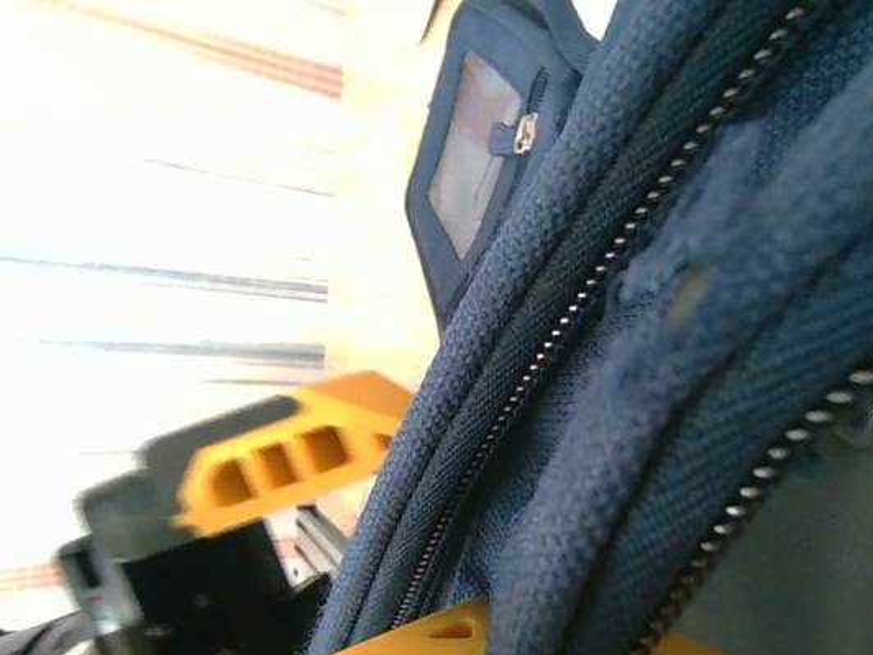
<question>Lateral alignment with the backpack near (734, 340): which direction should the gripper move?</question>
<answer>Right.</answer>
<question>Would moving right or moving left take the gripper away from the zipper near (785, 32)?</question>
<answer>Left.</answer>
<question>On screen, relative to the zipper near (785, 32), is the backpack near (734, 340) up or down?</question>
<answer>Down.</answer>
